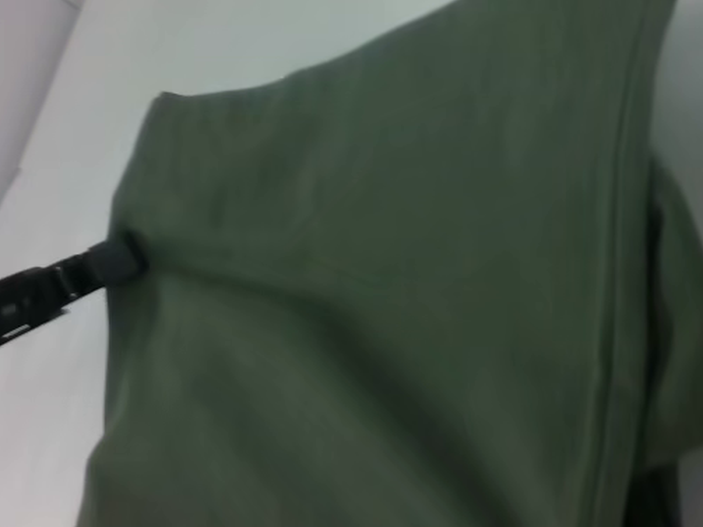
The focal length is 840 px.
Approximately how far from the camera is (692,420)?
0.23 metres

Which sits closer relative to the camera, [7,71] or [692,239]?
[692,239]

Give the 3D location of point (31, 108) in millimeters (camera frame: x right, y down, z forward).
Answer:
(-369, -180, 995)

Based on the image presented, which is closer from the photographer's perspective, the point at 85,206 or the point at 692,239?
the point at 692,239

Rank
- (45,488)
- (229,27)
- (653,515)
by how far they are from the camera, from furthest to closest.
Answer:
(229,27) > (45,488) > (653,515)

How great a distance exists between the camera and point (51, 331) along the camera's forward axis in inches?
25.19

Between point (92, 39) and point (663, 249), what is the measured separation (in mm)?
782

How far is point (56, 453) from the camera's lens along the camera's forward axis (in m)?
0.54

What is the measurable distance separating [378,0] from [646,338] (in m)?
0.28

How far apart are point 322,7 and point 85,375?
0.28 metres

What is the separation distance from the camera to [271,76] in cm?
53.0

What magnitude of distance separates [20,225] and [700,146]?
0.70 metres

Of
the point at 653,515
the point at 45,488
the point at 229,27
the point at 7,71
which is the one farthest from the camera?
the point at 7,71

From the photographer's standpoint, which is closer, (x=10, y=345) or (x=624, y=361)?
(x=624, y=361)

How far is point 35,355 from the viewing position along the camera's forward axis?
0.65m

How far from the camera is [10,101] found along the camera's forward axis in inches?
38.63

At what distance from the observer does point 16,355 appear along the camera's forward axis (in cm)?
68.0

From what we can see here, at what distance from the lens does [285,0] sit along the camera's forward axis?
560 mm

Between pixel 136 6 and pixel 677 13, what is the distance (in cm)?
64.6

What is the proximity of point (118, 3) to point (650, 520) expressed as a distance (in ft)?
2.64

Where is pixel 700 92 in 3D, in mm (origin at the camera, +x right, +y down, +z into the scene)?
(113, -55, 272)

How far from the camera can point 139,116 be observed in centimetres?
69.1

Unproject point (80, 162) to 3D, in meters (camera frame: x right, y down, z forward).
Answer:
(-0.241, -0.090, 0.764)
